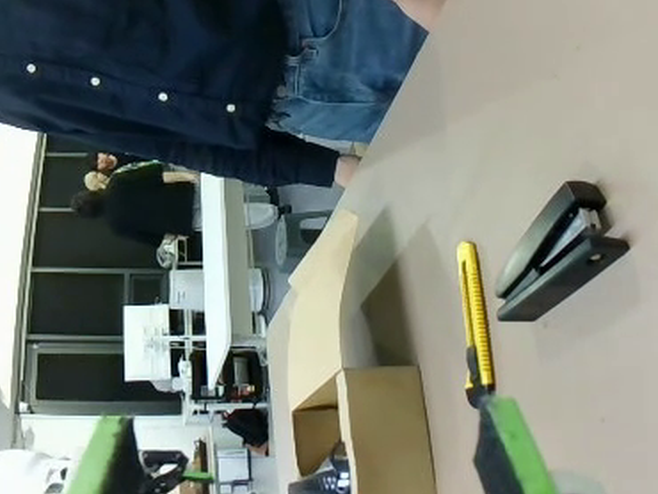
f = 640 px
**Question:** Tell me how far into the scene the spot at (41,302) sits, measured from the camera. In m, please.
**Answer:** 6.10 m

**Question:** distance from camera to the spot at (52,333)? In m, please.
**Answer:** 6.03 m

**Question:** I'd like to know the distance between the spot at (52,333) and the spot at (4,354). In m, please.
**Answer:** 0.56 m

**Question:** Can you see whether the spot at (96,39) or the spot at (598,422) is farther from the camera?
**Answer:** The spot at (96,39)

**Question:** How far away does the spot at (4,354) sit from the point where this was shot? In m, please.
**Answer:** 5.63 m

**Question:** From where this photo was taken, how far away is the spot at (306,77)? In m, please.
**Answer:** 0.83 m

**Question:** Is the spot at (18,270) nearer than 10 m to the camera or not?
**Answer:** Yes

